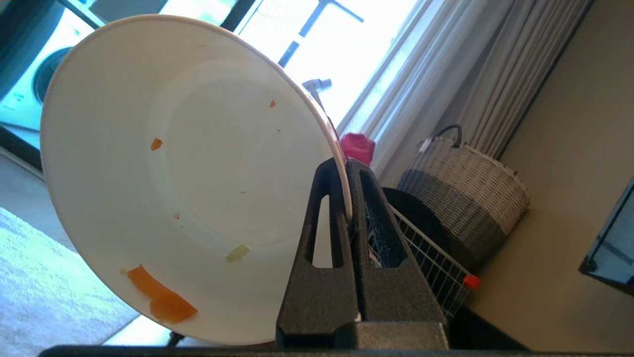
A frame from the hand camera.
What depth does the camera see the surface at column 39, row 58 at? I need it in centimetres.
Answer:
Close to 177.1 centimetres.
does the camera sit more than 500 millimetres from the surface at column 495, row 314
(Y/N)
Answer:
Y
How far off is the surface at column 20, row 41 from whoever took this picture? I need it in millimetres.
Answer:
It's 1694 millimetres away.
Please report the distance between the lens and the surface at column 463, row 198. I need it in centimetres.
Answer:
It's 93.2 centimetres away.
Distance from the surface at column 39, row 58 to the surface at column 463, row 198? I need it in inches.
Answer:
89.4 inches
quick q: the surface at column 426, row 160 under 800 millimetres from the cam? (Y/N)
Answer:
N
